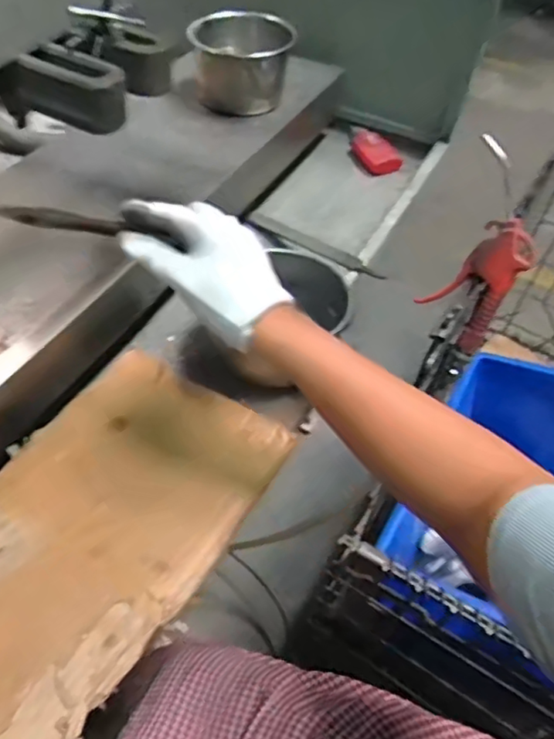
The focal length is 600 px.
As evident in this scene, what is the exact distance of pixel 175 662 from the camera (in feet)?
2.057

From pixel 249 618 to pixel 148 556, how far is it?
2.842ft

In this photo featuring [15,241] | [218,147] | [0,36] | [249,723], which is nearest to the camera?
[0,36]

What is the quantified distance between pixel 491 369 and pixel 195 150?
0.762m

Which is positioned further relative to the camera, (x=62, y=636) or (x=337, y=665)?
(x=337, y=665)

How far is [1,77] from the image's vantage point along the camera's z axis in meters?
0.343

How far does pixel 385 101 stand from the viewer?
1.168 m

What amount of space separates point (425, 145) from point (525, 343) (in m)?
0.839

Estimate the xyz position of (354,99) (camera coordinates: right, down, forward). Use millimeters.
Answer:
(150, -532, 1221)

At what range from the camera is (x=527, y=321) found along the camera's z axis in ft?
5.493

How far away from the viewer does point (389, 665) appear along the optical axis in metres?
1.045

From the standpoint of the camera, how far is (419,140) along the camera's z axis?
106.7 centimetres

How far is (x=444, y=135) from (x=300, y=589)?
87.7 centimetres

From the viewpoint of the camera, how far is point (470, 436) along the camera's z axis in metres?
0.426

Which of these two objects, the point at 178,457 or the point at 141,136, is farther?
the point at 141,136

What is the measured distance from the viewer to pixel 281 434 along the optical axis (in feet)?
1.841

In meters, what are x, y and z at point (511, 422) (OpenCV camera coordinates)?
(0.502, 0.116, 1.341)

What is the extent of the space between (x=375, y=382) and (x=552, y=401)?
955 millimetres

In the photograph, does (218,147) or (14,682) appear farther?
(218,147)

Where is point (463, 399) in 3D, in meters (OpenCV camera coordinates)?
(0.404, 0.066, 1.350)

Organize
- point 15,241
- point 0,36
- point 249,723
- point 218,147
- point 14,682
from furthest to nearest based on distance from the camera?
point 218,147 → point 15,241 → point 249,723 → point 14,682 → point 0,36

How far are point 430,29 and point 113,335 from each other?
721mm

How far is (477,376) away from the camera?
131.8cm
